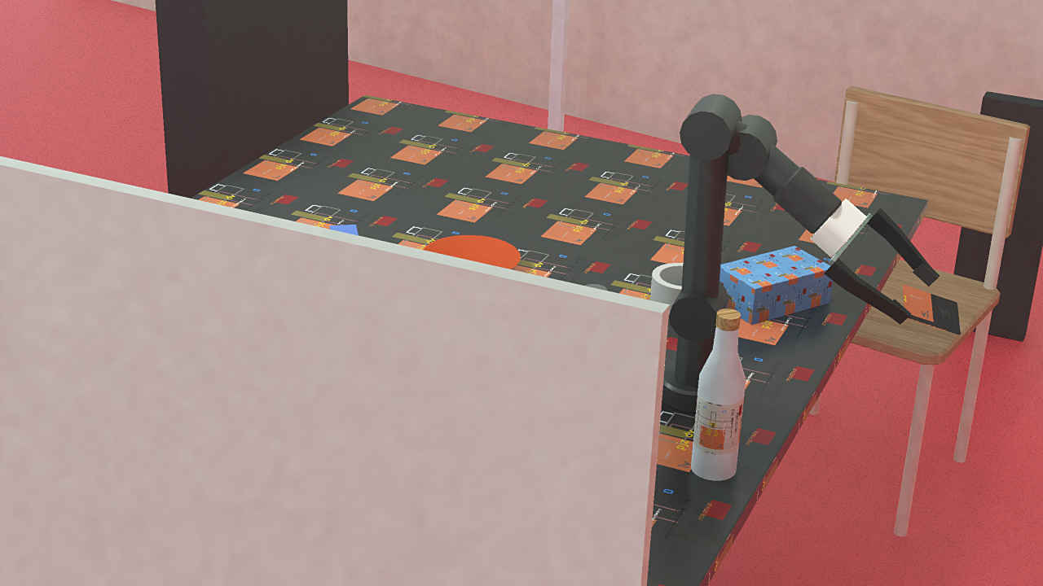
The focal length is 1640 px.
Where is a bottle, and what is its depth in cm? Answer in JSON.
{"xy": [719, 404], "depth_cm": 210.1}
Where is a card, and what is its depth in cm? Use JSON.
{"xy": [931, 309], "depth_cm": 217.2}
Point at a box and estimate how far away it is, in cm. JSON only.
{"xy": [776, 284], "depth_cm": 255.4}
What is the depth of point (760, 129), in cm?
217.8
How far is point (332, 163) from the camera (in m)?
3.111
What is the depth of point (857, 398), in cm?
416.6
